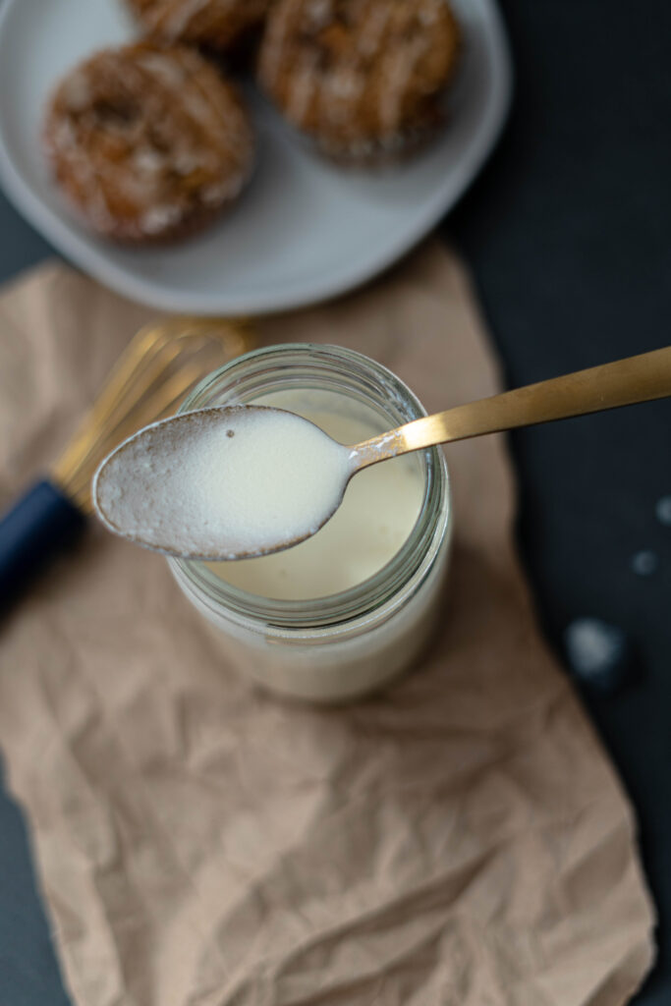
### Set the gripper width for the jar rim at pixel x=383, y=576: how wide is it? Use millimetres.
approximately 72 millimetres

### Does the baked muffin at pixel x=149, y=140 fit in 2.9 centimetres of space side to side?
no

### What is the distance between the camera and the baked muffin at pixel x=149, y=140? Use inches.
approximately 18.8 inches

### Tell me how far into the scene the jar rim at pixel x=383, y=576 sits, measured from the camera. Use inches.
approximately 13.6 inches

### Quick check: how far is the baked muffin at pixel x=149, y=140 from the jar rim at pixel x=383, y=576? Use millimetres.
approximately 208 millimetres

